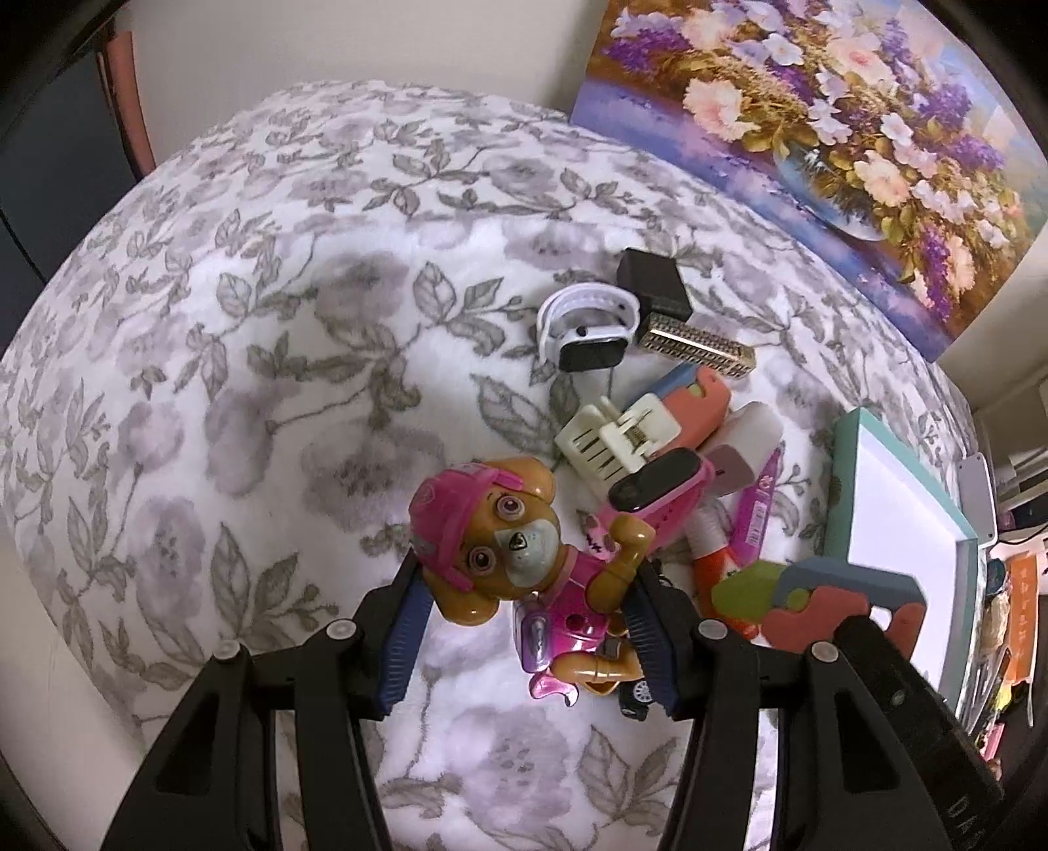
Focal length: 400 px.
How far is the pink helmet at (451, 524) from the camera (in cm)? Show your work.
Physical size: about 2.8 cm
Edge pixels: (429, 569), (482, 464)
Apparent size = sqrt((482 - 429)^2 + (569 - 464)^2) = 118 px
Distance = focal length * physical size / apparent size = 400 * 2.8 / 118 = 9.5 cm
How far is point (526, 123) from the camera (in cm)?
32.8
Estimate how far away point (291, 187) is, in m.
0.25
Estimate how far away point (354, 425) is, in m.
0.18
